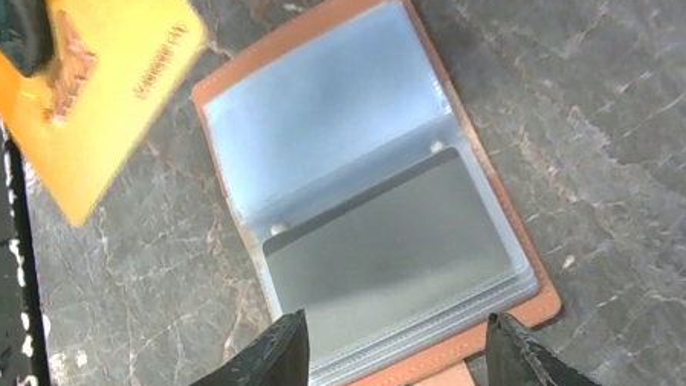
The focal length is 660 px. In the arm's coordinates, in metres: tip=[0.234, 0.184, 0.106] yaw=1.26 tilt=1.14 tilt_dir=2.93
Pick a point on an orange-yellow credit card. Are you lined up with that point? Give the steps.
Orange-yellow credit card: at (80, 109)
Spot straight below the gripper: (456, 359)
Offset right in the picture ≈ -0.080 m
Offset up in the picture ≈ 0.057 m
Picture right, in the arm's axes = (cos(yaw), sin(yaw)) = (cos(1.26), sin(1.26)) = (0.306, 0.952)
Picture up, in the arm's axes = (-sin(yaw), cos(yaw)) = (-0.952, 0.306)
Move = offset right × picture right + offset up × picture up = -0.080 × (0.306, 0.952) + 0.057 × (-0.952, 0.306) = (-0.079, -0.059) m
Target = tip + move = (0.234, 0.184) + (-0.079, -0.059) = (0.155, 0.125) m
Distance to move = √((-0.079)² + (-0.059)²) = 0.099 m
Lined up (within 0.02 m)? 0.099 ≥ 0.02, so no
